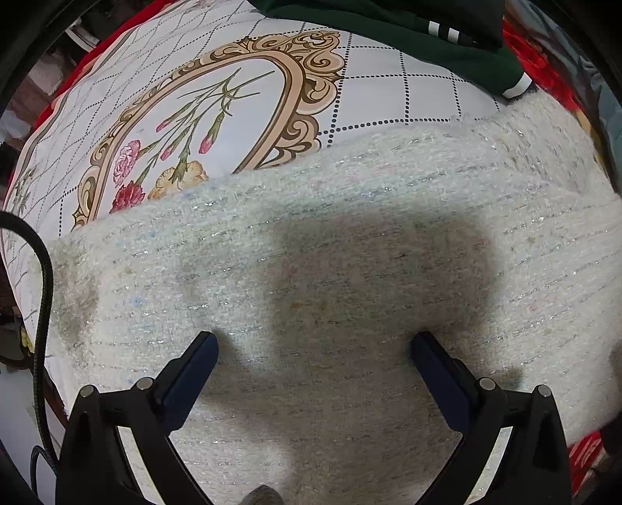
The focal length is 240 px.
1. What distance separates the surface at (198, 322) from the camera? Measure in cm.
10.0cm or so.
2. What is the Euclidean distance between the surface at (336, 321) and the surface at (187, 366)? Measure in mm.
63mm
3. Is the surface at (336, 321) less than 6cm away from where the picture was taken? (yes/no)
No.
